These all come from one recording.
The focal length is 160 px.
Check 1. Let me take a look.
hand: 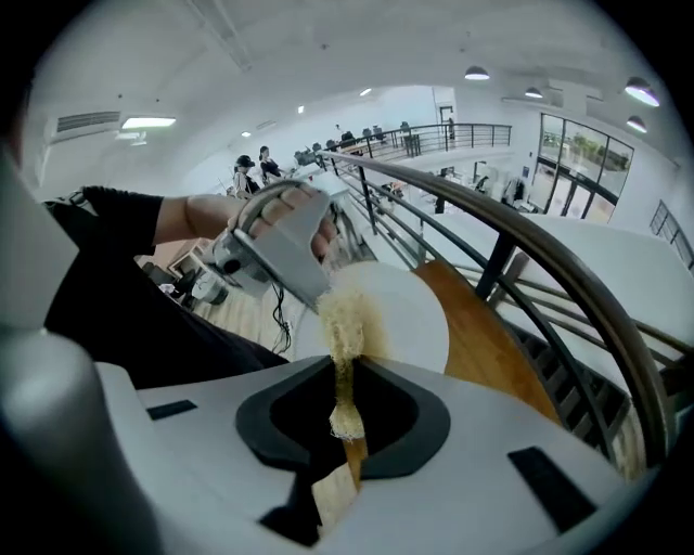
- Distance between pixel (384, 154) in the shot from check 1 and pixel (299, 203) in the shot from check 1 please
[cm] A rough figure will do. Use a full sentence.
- Taking depth into account, pixel (384, 154) in the shot from check 1 and pixel (299, 203) in the shot from check 1 are 548 centimeters apart.
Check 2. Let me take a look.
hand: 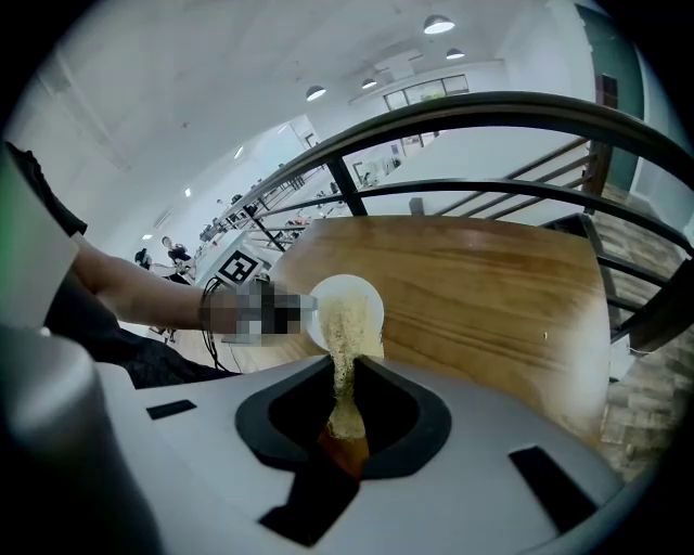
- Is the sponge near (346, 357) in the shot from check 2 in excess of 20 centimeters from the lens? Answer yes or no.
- No.
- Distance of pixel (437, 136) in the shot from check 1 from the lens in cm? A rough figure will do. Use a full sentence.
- The z-distance from the camera to pixel (437, 136) in the shot from check 1 is 373 centimeters.
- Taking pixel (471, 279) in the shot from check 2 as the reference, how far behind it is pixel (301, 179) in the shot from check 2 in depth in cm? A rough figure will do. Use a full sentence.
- The camera's distance to pixel (301, 179) in the shot from check 2 is greater than its distance to pixel (471, 279) in the shot from check 2 by 475 centimeters.
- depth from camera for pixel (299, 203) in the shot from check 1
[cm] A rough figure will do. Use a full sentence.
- Along the camera's viewing axis, pixel (299, 203) in the shot from check 1 is 13 centimeters out.
